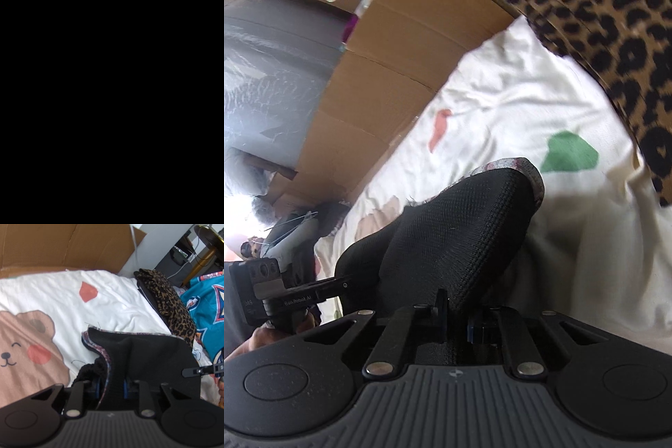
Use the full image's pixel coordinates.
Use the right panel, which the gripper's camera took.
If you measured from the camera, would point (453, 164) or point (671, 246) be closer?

point (671, 246)

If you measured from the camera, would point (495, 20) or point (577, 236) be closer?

point (577, 236)

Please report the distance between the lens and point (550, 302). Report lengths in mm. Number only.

158

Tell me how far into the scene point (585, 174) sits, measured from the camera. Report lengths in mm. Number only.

166

